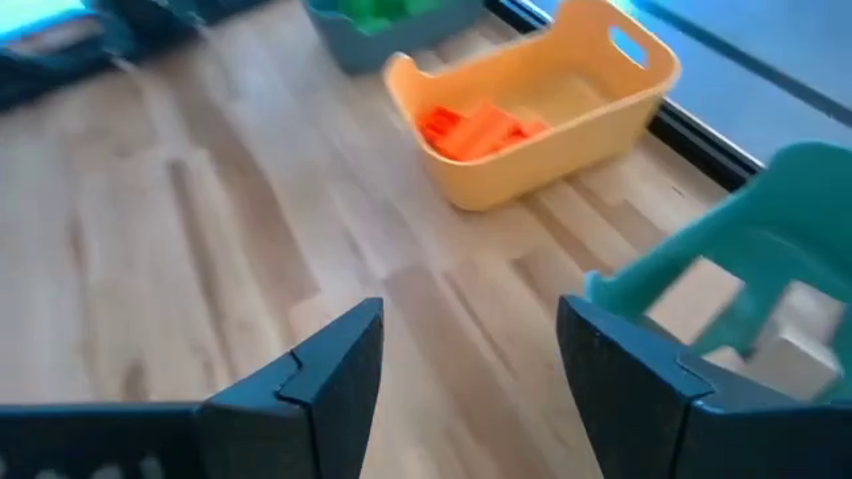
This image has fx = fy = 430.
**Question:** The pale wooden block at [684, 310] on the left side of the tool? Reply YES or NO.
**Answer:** NO.

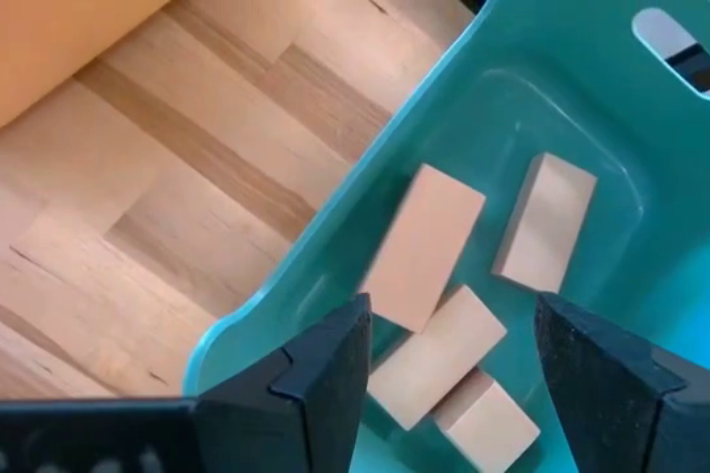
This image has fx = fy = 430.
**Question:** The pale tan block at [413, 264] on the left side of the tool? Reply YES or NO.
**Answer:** YES.

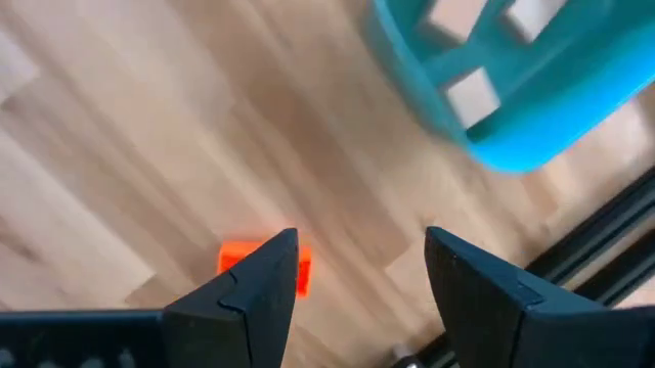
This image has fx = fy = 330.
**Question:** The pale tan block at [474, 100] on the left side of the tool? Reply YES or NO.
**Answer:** NO.

